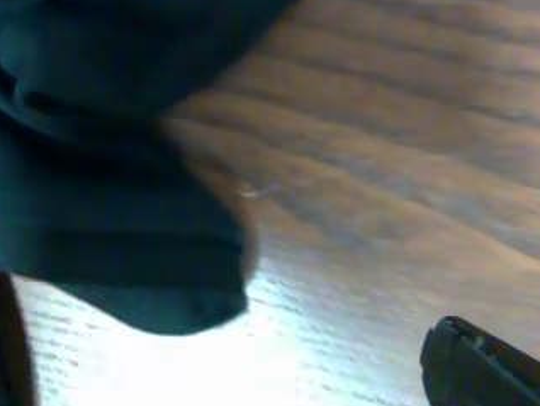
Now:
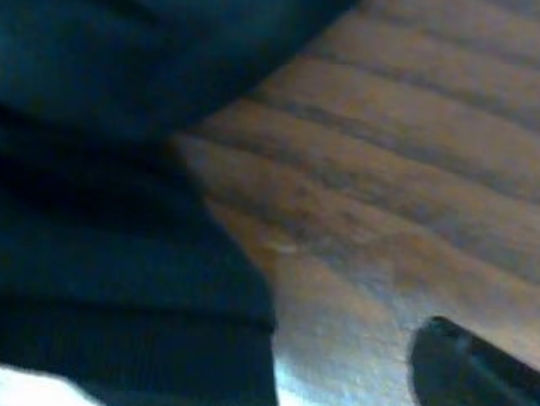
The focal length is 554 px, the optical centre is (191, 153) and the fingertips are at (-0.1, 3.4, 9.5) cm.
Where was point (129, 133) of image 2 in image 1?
[130, 116]
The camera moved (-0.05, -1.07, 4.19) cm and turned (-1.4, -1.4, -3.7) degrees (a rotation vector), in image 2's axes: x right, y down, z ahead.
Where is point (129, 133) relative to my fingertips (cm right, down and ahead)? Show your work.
Match in image 1: (130, 116)
Lens distortion: small
With the camera's turn undone = (130, 116) rotated by (1.4, 1.4, 3.7) degrees = (146, 99)
Shift in y = 99 - 133 = -34 px
Pixels from centre = 99 - 153 = -54 px
Depth = (focal length * move down - pixels from centre * move ahead) / shift = (554 * (-1.07) - (-54) * 4.19) / (-34) = (-592.78 - (-226.26)) / (-34) = -366.52 / (-34) = 10.8 cm
Right of the camera = (x - centre x) * depth / focal length = (129 - 191) * 10.8 / 554 = -1.2 cm
Down from the camera = (y - centre y) * depth / focal length = (133 - 153) * 10.8 / 554 = -0.4 cm
Offset = (right, down, depth) - fingertips = (-1.2, -0.4, 10.8) - (-0.1, 3.4, 9.5) = (-1.1, -3.8, 1.3) cm
Between the fingers? no
